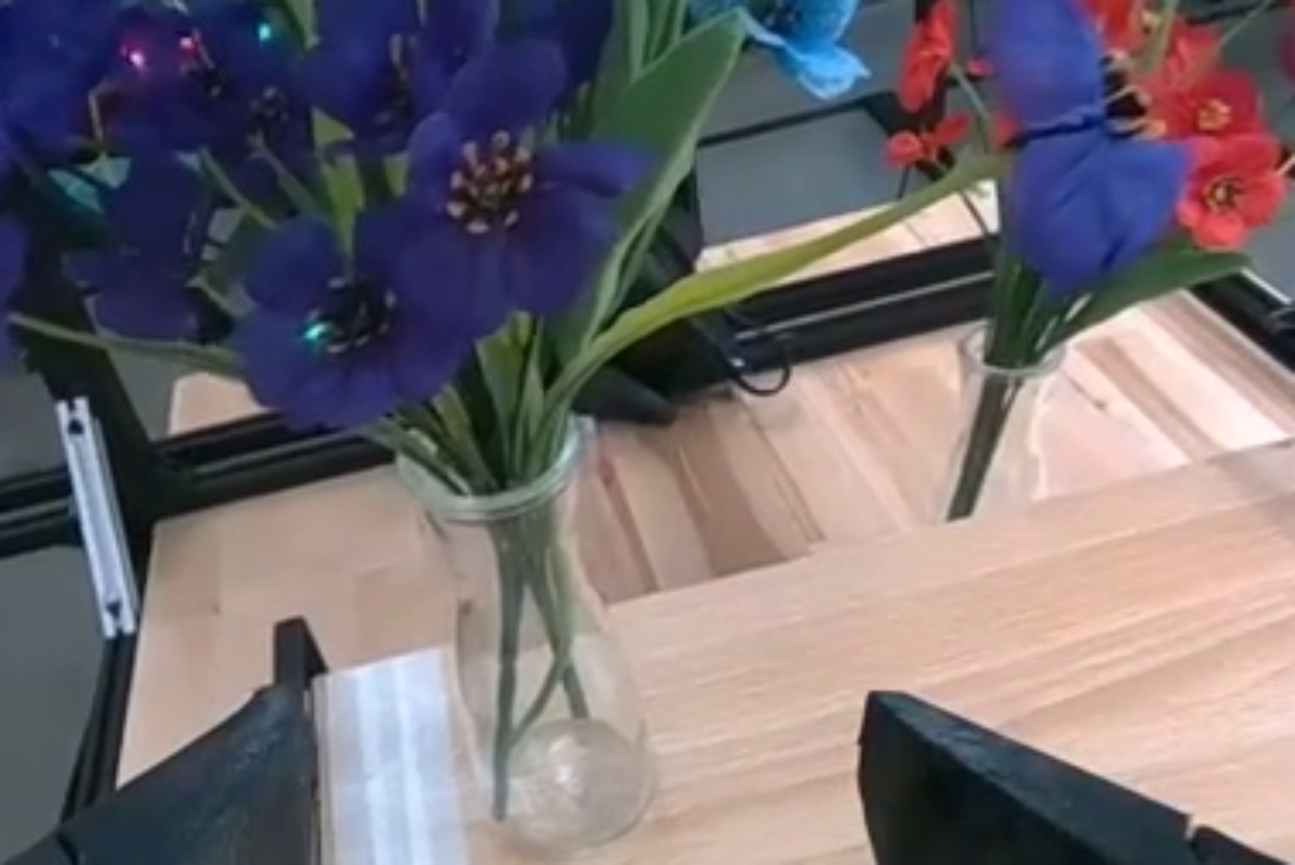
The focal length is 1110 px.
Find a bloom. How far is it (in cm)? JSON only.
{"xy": [350, 340], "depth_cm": 16.0}
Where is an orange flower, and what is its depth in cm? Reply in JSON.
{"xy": [1238, 182], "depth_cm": 36.8}
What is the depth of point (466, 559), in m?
0.279
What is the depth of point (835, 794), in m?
0.345
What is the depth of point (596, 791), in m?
0.341
